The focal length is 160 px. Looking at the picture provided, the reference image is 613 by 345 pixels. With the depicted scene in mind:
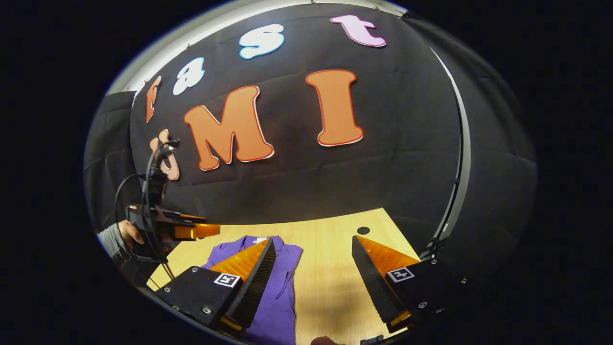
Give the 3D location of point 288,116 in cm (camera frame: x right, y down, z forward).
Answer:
(-6.2, -21.8, 45.1)

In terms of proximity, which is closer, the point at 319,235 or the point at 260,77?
the point at 260,77

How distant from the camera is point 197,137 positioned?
47.9cm

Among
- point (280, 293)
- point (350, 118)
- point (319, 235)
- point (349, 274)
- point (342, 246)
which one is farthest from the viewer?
point (319, 235)

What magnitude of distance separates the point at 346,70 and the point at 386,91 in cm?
15.6

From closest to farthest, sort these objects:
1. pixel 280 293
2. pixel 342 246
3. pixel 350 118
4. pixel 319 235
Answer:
pixel 280 293 → pixel 350 118 → pixel 342 246 → pixel 319 235

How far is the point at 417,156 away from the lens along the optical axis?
500 millimetres

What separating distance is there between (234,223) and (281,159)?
20.24 inches

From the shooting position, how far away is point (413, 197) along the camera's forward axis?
1.904 ft

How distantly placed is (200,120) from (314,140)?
44.7cm

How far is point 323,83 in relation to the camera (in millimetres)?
392

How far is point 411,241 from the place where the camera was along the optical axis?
26.35 inches

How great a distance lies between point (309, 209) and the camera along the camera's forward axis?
0.677 metres

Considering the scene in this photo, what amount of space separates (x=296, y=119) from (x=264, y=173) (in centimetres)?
25.4

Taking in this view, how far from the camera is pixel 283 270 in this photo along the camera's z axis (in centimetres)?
40.8

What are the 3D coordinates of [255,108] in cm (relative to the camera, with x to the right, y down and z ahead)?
(-16.9, -25.4, 43.2)

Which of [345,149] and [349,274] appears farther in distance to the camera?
[345,149]

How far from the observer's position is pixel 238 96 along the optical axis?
411mm

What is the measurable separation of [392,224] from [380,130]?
43.1 cm

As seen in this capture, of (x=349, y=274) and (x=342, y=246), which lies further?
(x=342, y=246)

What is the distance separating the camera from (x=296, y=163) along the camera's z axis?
1.773ft

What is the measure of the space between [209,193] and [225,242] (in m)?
0.278

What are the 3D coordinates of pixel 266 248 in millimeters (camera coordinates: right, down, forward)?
(-38, 74, 124)
